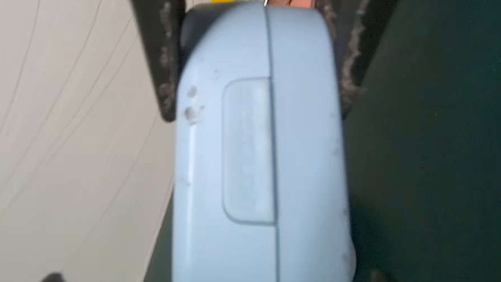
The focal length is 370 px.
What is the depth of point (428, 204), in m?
0.238
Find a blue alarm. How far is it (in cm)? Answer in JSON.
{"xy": [259, 196], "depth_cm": 8.3}
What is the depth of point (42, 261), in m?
0.518
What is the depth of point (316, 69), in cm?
9.0
